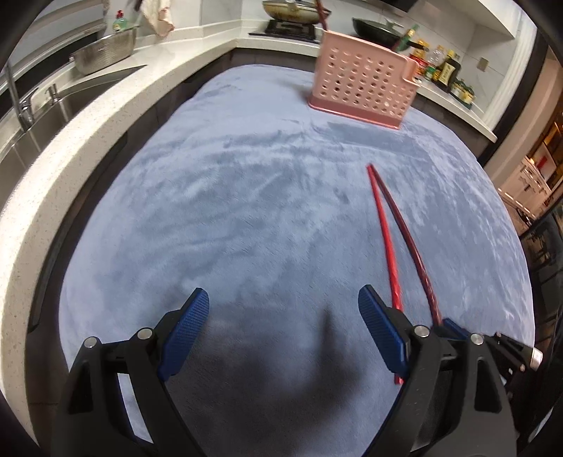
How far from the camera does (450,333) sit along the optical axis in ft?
0.45

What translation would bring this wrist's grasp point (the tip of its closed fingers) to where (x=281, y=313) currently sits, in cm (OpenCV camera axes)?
(0.0, 2.7, 1.7)

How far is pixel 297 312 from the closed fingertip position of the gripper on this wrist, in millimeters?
35

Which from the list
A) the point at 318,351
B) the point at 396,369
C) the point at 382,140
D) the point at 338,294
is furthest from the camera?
the point at 382,140

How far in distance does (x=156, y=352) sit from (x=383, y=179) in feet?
0.89

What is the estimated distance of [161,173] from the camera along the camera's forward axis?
7.79 inches

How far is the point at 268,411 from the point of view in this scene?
0.11 meters

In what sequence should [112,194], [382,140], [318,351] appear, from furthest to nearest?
1. [382,140]
2. [112,194]
3. [318,351]

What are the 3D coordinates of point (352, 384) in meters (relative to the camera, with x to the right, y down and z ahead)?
(0.052, 0.115, 0.122)

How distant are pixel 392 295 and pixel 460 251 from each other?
0.13 meters

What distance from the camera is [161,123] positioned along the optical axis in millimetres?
336

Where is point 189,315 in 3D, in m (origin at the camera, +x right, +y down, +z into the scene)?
(-0.044, 0.042, 0.090)

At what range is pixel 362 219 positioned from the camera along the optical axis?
0.20m

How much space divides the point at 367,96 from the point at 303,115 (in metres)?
0.12

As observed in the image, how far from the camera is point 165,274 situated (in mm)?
149

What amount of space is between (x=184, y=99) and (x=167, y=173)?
0.31 meters

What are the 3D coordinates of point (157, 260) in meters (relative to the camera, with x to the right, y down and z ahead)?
(-0.101, 0.026, 0.153)

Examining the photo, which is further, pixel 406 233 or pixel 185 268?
pixel 406 233

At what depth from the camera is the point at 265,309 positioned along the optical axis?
0.485 feet

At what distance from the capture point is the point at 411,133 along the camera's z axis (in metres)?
0.34

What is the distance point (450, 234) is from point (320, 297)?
19.5 centimetres

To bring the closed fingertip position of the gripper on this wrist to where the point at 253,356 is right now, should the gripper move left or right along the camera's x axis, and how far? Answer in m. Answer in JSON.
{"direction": "left", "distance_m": 0.019}

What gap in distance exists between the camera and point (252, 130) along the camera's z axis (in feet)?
0.86

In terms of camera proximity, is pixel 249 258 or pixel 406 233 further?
pixel 406 233

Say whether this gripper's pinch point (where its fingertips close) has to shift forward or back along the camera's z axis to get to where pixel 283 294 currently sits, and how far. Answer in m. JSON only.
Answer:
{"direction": "forward", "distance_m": 0.025}

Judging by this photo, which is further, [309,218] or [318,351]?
[309,218]

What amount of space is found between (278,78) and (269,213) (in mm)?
394
